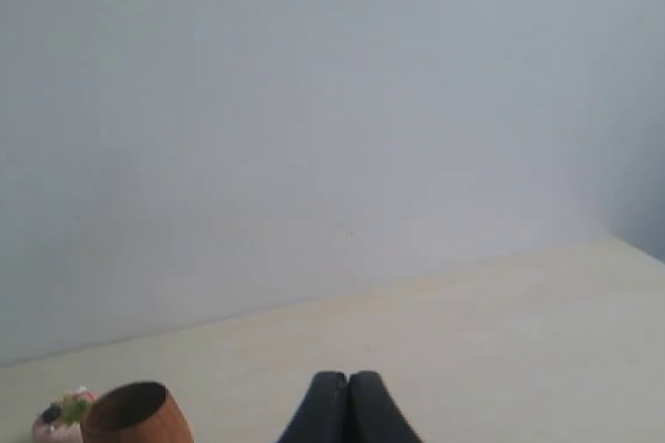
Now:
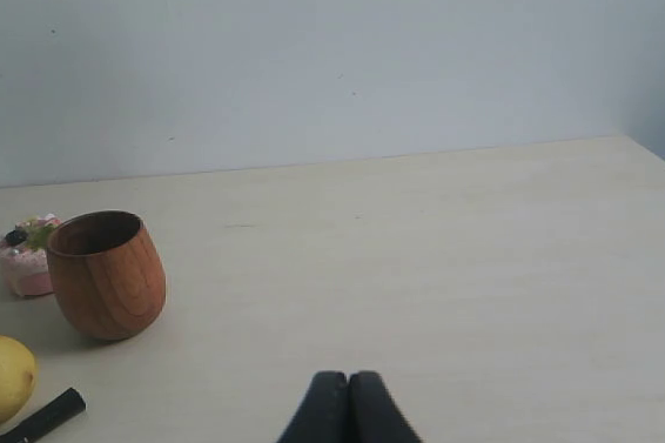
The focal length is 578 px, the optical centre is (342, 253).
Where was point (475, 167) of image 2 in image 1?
[475, 285]
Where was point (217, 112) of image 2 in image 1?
[230, 264]
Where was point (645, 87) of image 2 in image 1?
[622, 193]
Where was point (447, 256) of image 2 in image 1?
[458, 382]
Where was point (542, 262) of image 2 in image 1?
[550, 378]
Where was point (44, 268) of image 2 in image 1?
[78, 442]
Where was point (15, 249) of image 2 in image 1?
[51, 426]
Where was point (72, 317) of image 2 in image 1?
out of view
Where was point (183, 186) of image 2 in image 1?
[204, 337]
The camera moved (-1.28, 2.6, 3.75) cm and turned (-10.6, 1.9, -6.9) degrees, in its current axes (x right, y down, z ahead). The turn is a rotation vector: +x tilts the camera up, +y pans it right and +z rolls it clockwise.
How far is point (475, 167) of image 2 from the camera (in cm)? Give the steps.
Same point in image 1: (475, 285)
Lens distortion: small
With the camera's turn undone = (475, 285) rotated by (10.6, -1.9, 6.9) degrees = (457, 193)
Shift in y = 193 − 167 = 26 px
Pixels from centre = 193 − 253 = -60 px
Depth = (focal length × move down − pixels from centre × move ahead) / shift = (578 × 2.6 − (-60) × 3.75) / 26 = (1502.8 − (-225)) / 26 = 1727.8 / 26 = 66.5 cm
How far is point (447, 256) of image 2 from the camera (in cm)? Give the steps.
Same point in image 1: (458, 382)
Lens distortion: small
With the camera's turn undone = (458, 382) rotated by (10.6, -1.9, 6.9) degrees = (426, 284)
Shift in y = 284 − 256 = 28 px
Pixels from centre = 284 − 253 = 31 px
Depth = (focal length × move down − pixels from centre × move ahead) / shift = (578 × 2.6 − 31 × 3.75) / 28 = (1502.8 − 116.25) / 28 = 1386.55 / 28 = 49.5 cm
